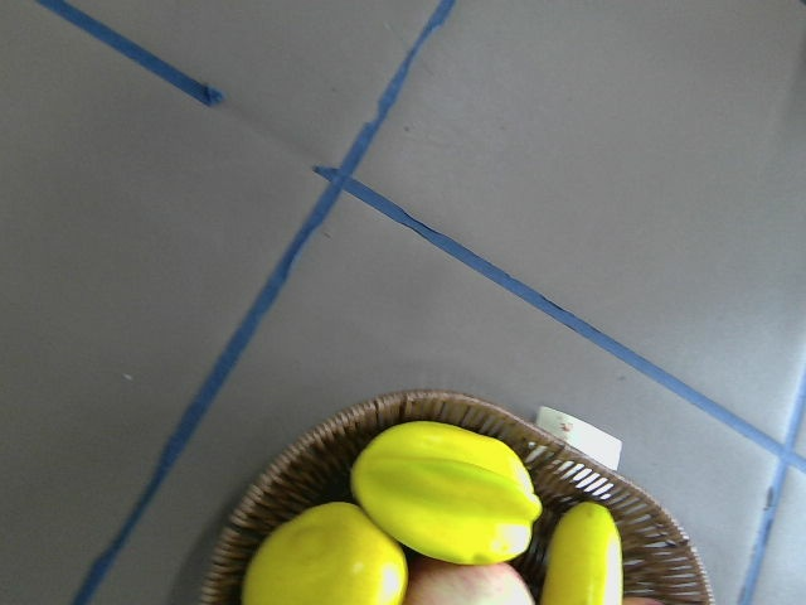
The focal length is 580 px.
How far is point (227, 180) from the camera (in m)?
0.36
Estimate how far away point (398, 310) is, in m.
0.38
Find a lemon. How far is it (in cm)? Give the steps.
Pixel: (329, 555)
Edges: (256, 553), (402, 553)
Size in pixels = 402 - 256 = 146 px
Actual size: about 7.1 cm
Distance = focal length * actual size / size in pixels = 580 * 7.1 / 146 = 28.2 cm
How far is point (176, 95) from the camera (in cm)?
35.5
